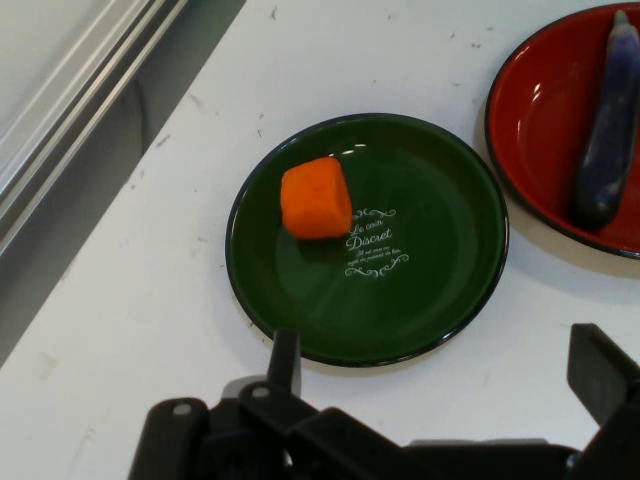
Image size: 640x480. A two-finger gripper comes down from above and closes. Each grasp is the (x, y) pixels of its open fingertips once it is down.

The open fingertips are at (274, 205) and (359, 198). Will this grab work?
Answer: Yes

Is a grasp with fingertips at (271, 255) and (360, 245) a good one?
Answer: No

